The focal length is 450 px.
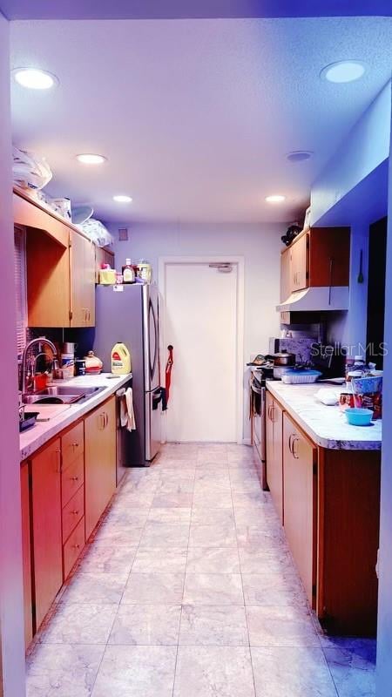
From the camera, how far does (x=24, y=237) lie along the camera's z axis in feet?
9.63

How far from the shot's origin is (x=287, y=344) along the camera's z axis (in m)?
4.29

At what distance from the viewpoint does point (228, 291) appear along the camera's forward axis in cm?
459

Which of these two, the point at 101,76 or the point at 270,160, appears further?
the point at 270,160

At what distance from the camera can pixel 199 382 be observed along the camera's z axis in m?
4.64

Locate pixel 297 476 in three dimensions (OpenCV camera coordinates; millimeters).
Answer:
(489, 615, 2146)

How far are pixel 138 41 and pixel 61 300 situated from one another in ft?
5.84

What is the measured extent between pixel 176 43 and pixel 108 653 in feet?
7.47

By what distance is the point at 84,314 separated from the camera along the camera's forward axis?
11.3 ft

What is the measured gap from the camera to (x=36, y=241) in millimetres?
2973

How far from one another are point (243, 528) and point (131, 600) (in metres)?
0.93

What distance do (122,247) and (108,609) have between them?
3348 mm

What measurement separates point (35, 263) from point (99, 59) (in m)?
1.58

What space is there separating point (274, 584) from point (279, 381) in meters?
1.52

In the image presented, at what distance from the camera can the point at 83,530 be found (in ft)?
7.85

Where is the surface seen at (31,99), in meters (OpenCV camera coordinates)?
(-0.73, -1.10, 1.97)

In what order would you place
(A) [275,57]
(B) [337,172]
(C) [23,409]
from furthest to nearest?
(B) [337,172] → (C) [23,409] → (A) [275,57]

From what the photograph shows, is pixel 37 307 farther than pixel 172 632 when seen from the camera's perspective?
Yes

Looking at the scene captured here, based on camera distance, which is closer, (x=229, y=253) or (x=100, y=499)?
(x=100, y=499)

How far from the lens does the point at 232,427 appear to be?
15.4 ft

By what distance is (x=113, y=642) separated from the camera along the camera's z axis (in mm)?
1790

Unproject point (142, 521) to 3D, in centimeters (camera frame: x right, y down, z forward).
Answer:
(-35, 112, 290)

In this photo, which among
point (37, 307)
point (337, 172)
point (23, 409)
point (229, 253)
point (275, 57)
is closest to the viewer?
point (275, 57)
